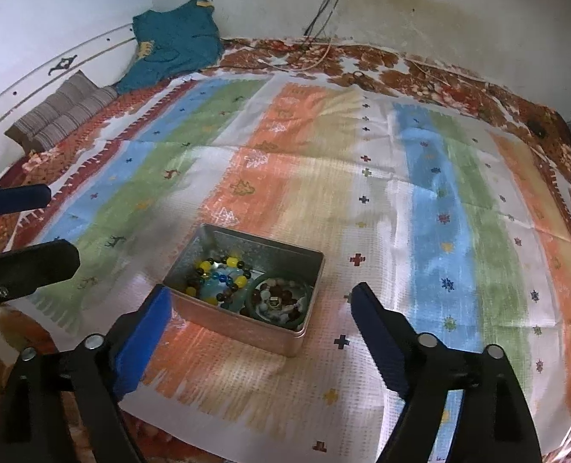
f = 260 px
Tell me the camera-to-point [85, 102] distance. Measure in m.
0.613m

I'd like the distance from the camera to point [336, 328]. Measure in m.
0.263m

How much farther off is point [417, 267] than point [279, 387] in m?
0.100m

